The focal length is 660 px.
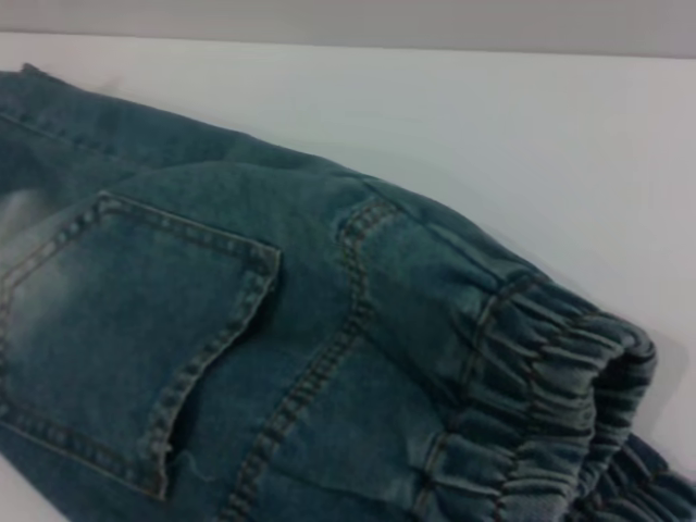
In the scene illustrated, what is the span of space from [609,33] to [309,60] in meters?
0.170

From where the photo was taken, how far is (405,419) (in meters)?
0.216

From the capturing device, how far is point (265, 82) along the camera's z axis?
0.401 metres

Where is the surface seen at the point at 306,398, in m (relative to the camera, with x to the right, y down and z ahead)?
(-0.017, 0.047, 0.228)

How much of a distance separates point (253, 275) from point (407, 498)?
0.334ft

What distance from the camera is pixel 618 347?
0.191m

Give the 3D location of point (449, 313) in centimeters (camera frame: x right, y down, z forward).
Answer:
(3.1, 1.7, 21.7)

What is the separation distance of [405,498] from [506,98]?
0.209 metres

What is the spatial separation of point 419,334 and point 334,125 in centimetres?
17.3

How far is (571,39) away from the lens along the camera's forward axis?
1.073 ft

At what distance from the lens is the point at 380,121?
13.82 inches

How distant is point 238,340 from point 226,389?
0.020 meters

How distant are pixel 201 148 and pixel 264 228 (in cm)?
9.8

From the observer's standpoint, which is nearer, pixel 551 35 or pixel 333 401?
pixel 333 401

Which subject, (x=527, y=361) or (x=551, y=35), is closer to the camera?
(x=527, y=361)

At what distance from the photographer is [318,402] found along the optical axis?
0.226 metres

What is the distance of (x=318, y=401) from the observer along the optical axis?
226 millimetres

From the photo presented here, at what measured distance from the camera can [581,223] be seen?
0.280 m

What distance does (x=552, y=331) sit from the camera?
201 millimetres

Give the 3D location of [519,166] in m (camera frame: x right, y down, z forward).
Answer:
(0.076, -0.044, 0.306)
